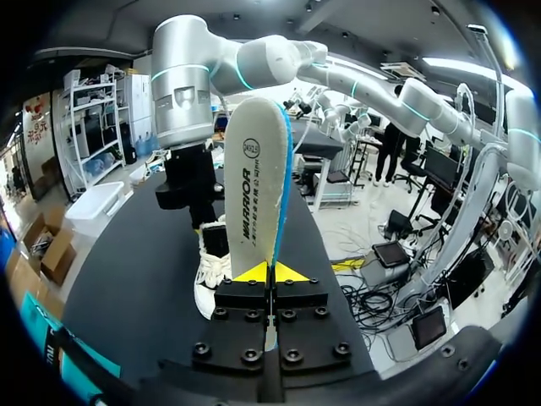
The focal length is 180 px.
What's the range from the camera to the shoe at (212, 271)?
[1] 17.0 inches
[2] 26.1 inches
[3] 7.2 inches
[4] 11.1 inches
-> [4] 11.1 inches
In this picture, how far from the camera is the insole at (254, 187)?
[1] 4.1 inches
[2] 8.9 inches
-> [1] 4.1 inches
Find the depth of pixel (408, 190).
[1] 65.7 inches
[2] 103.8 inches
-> [2] 103.8 inches
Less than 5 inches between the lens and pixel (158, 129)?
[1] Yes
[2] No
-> [2] No
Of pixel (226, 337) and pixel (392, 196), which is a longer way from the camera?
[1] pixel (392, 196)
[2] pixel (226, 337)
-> [1] pixel (392, 196)
